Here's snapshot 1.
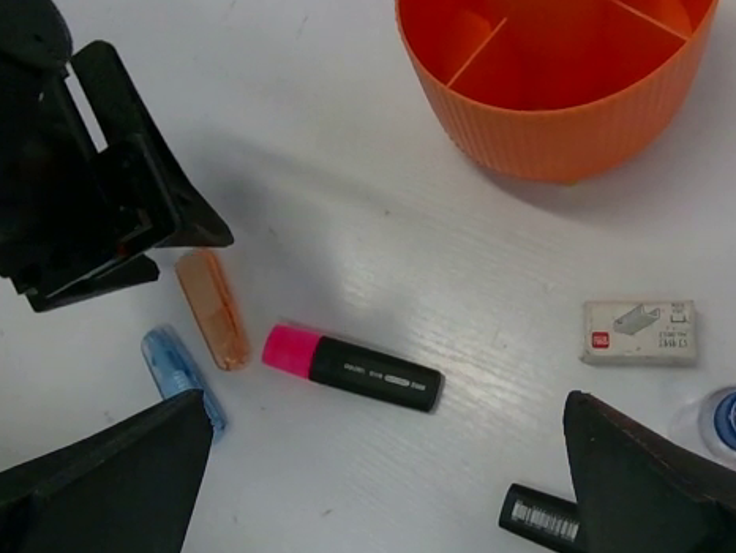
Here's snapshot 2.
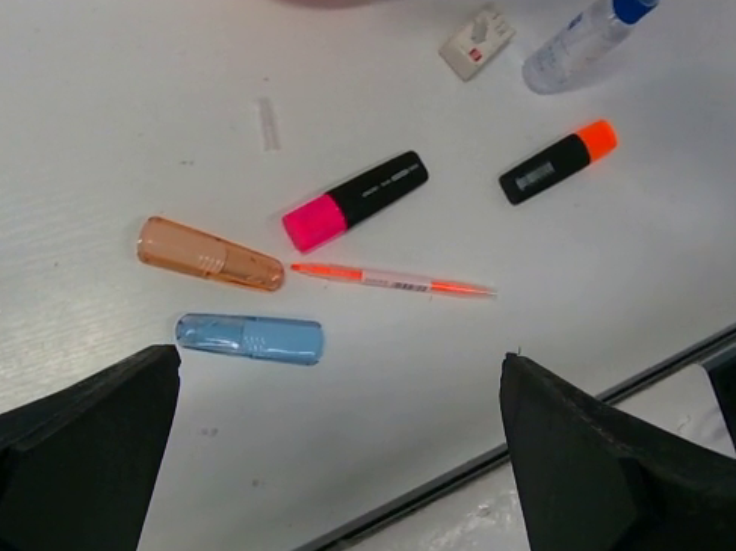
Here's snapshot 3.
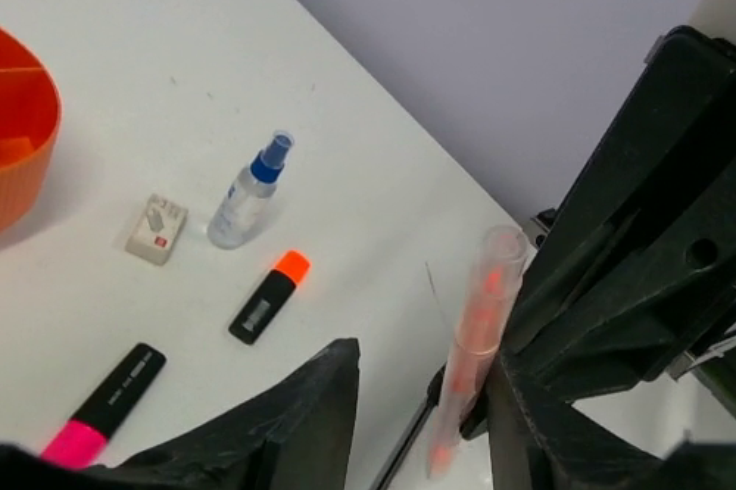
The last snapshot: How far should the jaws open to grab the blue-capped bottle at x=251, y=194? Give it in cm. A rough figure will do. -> 3 cm, roughly.
